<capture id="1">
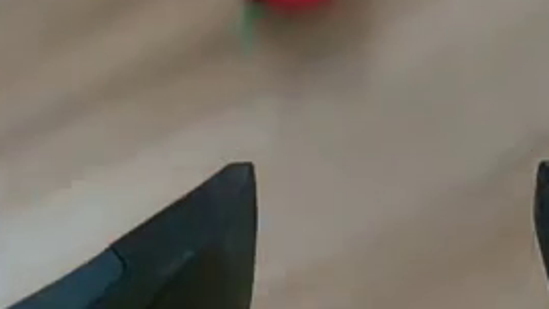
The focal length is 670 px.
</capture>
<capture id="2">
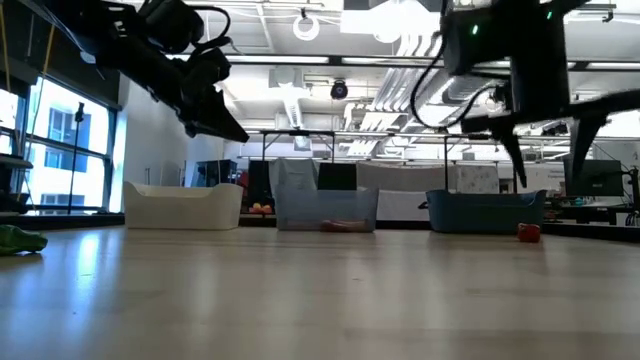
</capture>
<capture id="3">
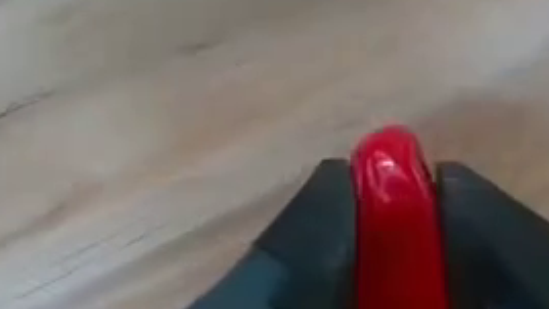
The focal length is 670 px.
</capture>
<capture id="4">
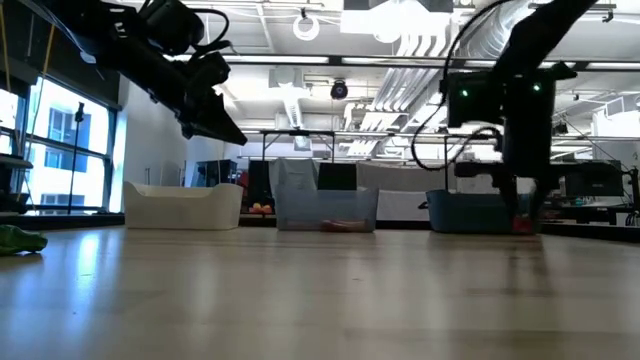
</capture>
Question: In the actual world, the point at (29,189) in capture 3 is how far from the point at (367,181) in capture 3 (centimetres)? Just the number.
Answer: 7.5

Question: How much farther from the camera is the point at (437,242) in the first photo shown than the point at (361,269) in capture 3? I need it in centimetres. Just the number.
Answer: 9.7

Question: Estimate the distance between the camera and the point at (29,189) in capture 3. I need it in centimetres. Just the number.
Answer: 14.0

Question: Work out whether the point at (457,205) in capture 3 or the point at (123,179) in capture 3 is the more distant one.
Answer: point at (123,179) in capture 3

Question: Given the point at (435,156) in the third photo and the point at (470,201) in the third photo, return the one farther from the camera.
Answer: point at (435,156) in the third photo

